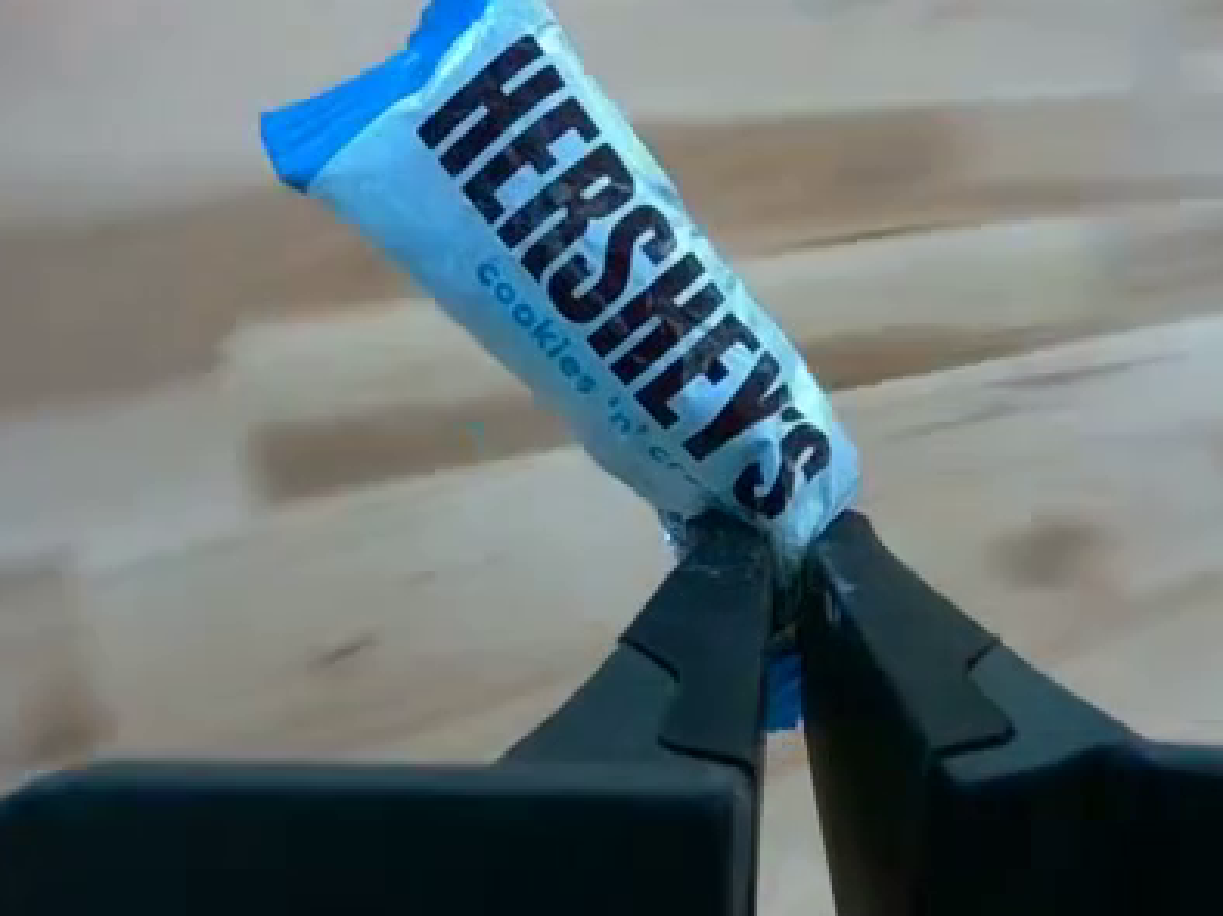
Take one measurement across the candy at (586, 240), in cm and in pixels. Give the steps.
Real span ≈ 6.4 cm
Edge pixels: (396, 56), (851, 497)
Span in pixels = √((851 − 396)² + (497 − 56)²) = 634 px
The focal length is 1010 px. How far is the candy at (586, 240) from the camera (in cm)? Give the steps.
Distance = focal length × real span ÷ span in pixels = 1010 × 6.4 ÷ 634 = 10.2 cm
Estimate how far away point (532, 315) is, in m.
0.099
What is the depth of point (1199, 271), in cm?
37.0
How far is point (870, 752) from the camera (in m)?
0.072
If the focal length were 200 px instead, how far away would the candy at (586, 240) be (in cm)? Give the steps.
Distance = focal length × real span ÷ span in pixels = 200 × 6.4 ÷ 634 = 2.0 cm
